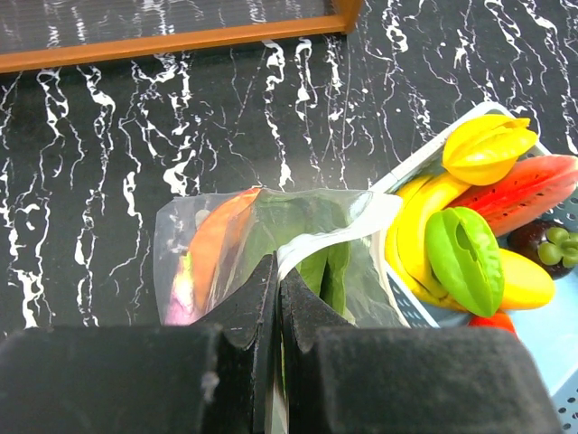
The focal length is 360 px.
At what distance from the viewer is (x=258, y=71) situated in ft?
1.47

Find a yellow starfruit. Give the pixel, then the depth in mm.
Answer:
(488,147), 317 mm

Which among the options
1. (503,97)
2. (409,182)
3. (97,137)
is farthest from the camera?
(503,97)

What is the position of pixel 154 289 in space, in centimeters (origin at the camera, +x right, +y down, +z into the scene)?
(-13.5, 7.4, 37.4)

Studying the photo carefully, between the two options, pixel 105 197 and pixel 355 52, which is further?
pixel 355 52

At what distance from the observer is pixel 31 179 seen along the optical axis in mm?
396

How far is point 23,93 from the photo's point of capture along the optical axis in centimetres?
42.2

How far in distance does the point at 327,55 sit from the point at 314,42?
26mm

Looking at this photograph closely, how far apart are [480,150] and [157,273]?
0.34 meters

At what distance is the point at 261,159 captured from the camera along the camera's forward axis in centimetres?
41.8

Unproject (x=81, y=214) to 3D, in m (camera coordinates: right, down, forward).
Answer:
(-0.223, -0.005, 0.389)

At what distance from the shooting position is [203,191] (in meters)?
0.40

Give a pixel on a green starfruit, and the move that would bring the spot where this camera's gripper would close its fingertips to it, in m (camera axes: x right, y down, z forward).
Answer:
(465, 260), offset (0.157, 0.016, 0.150)

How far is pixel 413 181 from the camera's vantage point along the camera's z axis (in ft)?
1.22

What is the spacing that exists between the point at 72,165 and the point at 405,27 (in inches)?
18.20

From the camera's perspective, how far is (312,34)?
466mm

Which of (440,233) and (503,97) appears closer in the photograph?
(440,233)

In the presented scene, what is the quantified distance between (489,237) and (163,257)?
0.32 m

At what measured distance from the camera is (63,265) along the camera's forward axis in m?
0.38

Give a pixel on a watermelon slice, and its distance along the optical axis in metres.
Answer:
(533, 185), 0.320 metres
